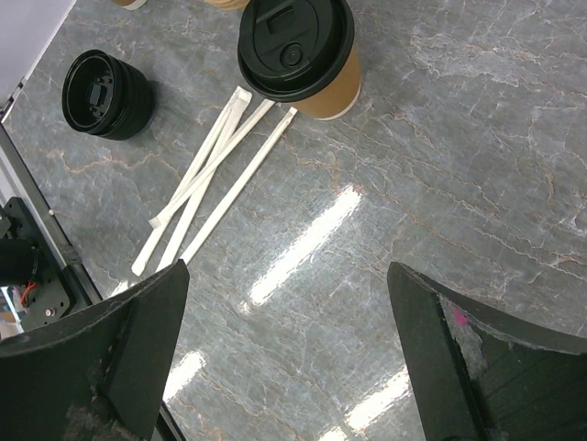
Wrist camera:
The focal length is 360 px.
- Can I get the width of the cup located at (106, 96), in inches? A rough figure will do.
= 4
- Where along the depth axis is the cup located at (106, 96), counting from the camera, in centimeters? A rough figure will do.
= 40
